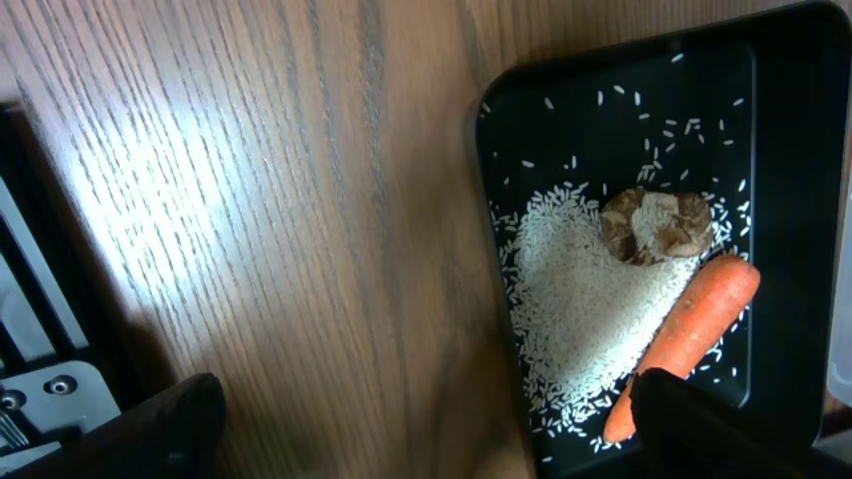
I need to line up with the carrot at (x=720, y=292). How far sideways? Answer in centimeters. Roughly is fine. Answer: Probably 16 cm right.
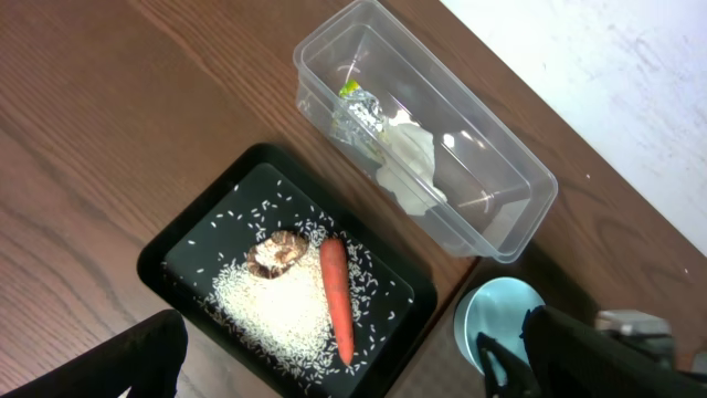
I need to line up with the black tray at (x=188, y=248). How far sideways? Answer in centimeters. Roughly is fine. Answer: Probably 18 cm left.
